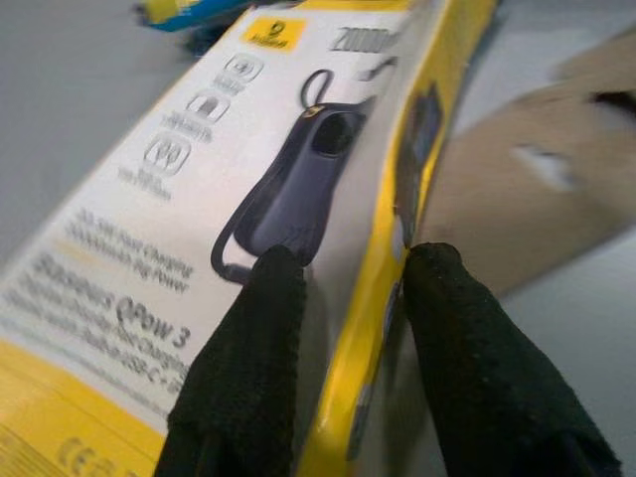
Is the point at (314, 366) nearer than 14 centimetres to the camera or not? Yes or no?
Yes

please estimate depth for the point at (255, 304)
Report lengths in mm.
Roughly 77 millimetres

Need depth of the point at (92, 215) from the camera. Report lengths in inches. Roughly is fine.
Roughly 5 inches

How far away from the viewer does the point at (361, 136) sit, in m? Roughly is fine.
Roughly 0.12 metres

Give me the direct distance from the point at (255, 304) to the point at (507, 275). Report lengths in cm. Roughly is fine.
Roughly 7 centimetres

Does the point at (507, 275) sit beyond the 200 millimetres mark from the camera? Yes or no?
No

